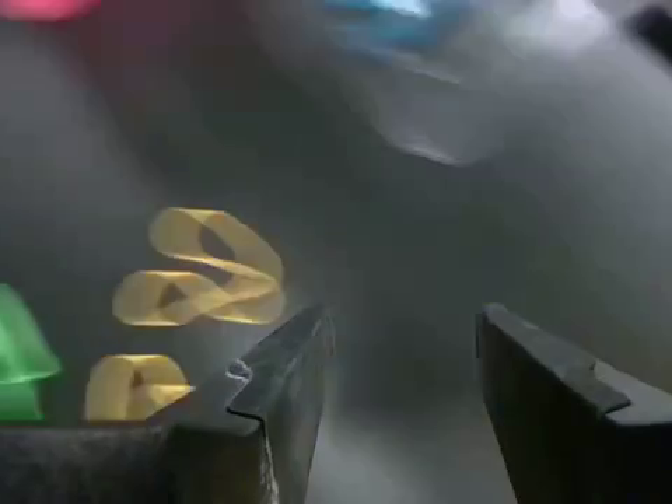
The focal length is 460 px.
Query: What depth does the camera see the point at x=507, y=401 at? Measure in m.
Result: Maybe 0.085m.
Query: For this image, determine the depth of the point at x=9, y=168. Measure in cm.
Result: Estimated at 31.4cm.
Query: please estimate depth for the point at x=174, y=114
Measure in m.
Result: Its depth is about 0.304m.
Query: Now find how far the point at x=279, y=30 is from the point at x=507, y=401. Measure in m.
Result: 0.293m
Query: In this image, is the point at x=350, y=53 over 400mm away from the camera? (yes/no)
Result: No
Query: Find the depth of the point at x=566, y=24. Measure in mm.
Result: Estimated at 274mm.
